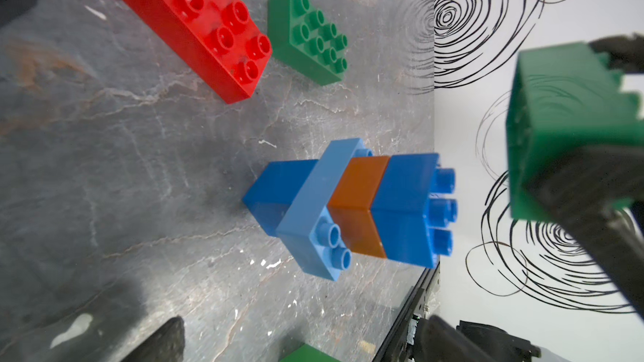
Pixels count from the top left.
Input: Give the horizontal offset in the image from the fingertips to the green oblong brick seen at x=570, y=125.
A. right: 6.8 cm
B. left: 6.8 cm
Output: A
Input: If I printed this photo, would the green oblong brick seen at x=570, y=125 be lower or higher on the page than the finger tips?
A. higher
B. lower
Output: A
